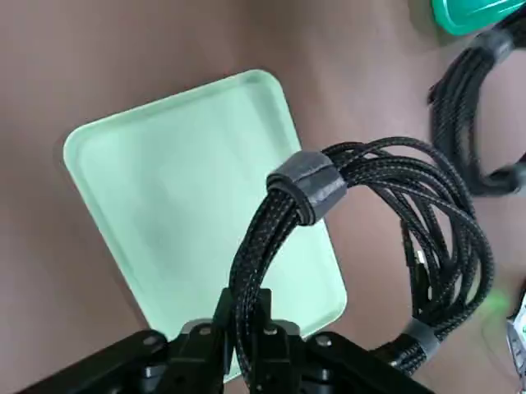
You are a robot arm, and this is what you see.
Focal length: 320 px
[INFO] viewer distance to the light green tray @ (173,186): 15.3 inches
